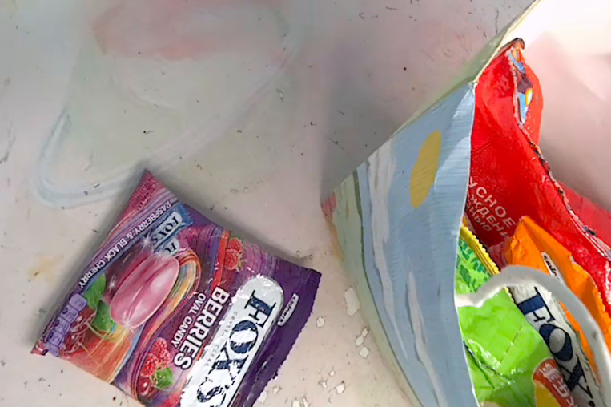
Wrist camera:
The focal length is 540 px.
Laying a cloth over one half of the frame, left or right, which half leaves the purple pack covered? Left
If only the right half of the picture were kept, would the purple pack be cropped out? Yes
